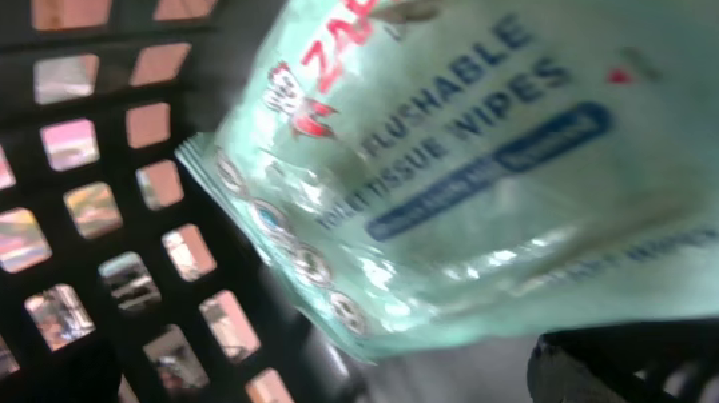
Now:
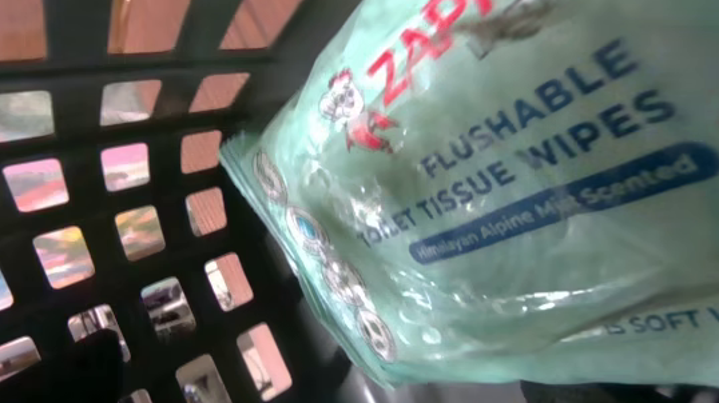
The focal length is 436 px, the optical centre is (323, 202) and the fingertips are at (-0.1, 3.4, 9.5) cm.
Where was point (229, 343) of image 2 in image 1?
[195, 314]
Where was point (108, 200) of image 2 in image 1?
[56, 180]
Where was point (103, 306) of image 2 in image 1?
[62, 286]
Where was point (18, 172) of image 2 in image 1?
out of view
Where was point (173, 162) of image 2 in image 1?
[120, 137]
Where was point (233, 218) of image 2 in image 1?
[188, 189]
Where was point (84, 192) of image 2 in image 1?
[29, 174]
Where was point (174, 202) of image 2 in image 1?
[125, 177]
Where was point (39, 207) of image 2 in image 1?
out of view
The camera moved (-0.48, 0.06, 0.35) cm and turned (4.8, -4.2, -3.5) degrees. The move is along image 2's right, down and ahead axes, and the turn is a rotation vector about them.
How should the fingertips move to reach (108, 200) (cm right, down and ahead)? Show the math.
Same point in image 1: (56, 180)
Lens distortion: small
Corrected for the turn = (56, 180) rotated by (-4.8, 4.2, 3.5) degrees = (99, 202)
Disparity in x = 99 - 108 = -9 px, too small to triangulate
Depth by eye ~ 13.4 cm
Right of the camera = (x - centre x) * depth / focal length = (108 - 323) * 13.4 / 436 = -6.6 cm
Down from the camera = (y - centre y) * depth / focal length = (200 - 202) * 13.4 / 436 = -0.1 cm
Offset = (right, down, depth) - fingertips = (-6.6, -0.1, 13.4) - (-0.1, 3.4, 9.5) = (-6.5, -3.5, 3.9) cm
Is that point where the fingertips would close? no
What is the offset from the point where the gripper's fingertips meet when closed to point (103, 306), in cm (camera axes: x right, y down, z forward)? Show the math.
Same point in image 1: (62, 286)
Lens distortion: small
Corrected for the turn = (62, 286) rotated by (-4.8, 4.2, 3.5) degrees = (94, 305)
Disparity in x = 94 - 103 = -9 px, too small to triangulate
Depth by eye ~ 13.8 cm
Right of the camera = (x - centre x) * depth / focal length = (103 - 323) * 13.8 / 436 = -7.0 cm
Down from the camera = (y - centre y) * depth / focal length = (306 - 202) * 13.8 / 436 = 3.3 cm
Offset = (right, down, depth) - fingertips = (-7.0, 3.3, 13.8) - (-0.1, 3.4, 9.5) = (-6.9, -0.1, 4.3) cm
Is that point where the fingertips would close? no
